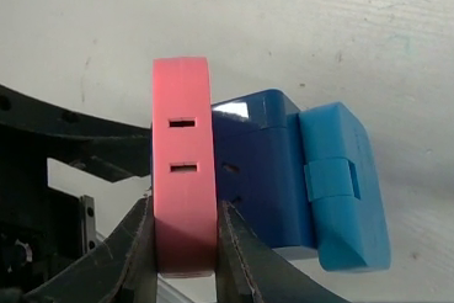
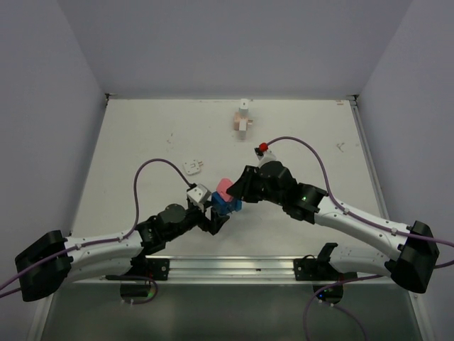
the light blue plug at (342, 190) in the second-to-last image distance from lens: 169 millimeters
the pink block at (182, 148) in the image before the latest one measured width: 16 millimeters
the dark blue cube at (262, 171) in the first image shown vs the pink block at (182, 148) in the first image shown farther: the dark blue cube
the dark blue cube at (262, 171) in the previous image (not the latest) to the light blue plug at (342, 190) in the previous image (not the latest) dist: 29 millimeters
